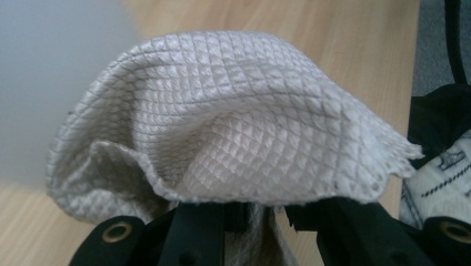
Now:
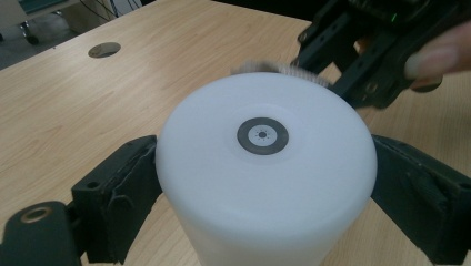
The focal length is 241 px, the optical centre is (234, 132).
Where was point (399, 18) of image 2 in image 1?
out of view
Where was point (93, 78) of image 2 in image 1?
out of view
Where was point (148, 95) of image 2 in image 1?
out of view
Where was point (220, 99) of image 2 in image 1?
out of view
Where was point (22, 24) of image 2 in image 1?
out of view
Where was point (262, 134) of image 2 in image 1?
out of view
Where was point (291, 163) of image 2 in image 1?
out of view
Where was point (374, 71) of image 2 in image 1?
out of view
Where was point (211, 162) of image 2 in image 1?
out of view
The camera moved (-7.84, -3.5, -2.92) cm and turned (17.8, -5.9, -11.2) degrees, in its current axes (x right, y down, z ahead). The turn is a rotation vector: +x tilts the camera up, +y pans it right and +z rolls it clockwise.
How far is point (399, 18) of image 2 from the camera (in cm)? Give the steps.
In image 1: out of view, so can't triangulate
Depth ≈ 13.1 cm
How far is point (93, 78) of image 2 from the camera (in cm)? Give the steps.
In image 1: out of view, so can't triangulate
Depth ≈ 32.5 cm
